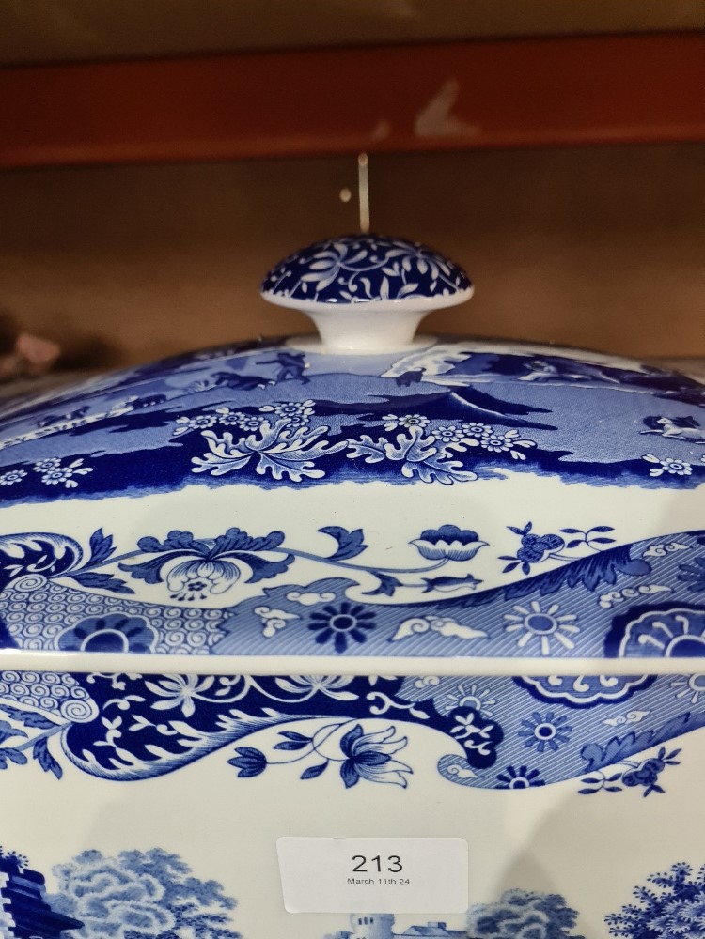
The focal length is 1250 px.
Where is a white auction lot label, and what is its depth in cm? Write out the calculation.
Location: (374, 873)
Edges: (280, 871), (466, 875)
Apparent size = √((466 − 280)² + (875 − 871)²) = 186 px
True size ≈ 3.7 cm
Distance = focal length × true size ÷ apparent size = 1250 × 3.7 ÷ 186 = 24.9 cm
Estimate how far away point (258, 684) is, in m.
0.237
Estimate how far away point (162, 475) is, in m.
0.270
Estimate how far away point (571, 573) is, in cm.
24.7
